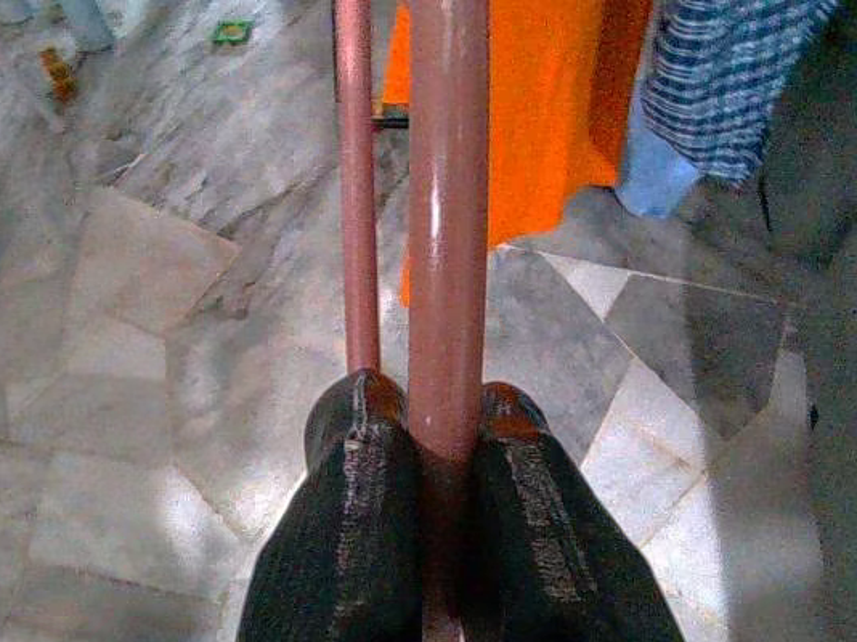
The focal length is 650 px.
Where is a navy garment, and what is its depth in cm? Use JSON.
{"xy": [726, 55], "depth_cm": 51.7}
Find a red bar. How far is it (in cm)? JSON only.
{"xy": [451, 31], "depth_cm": 7.1}
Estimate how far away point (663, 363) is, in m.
0.869
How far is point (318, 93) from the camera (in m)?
1.192
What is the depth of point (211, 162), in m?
1.118
